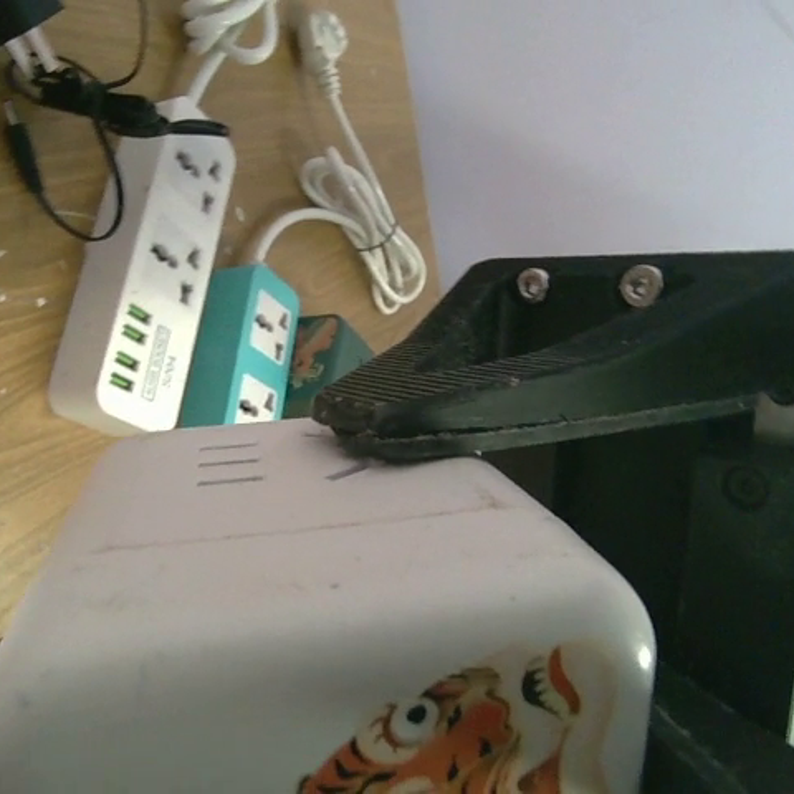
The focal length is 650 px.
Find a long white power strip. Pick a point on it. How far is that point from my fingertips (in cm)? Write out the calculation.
Where the fingertips would meet: at (318, 636), depth ≈ 9.5 cm
Long white power strip: at (126, 348), depth ≈ 27.2 cm
Ahead = object depth - fingertip depth = 27.2 - 9.5 = 17.7 cm
Right of the fingertips ≈ -7.9 cm
Down from the fingertips ≈ -5.8 cm
Straight-line distance = sqrt(ahead^2 + right^2 + down^2) = sqrt(17.7^2 + (-7.9)^2 + (-5.8)^2) = 20.2 cm
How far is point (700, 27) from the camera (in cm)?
56.2
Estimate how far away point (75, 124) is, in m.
0.287
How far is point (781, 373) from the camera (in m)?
0.098
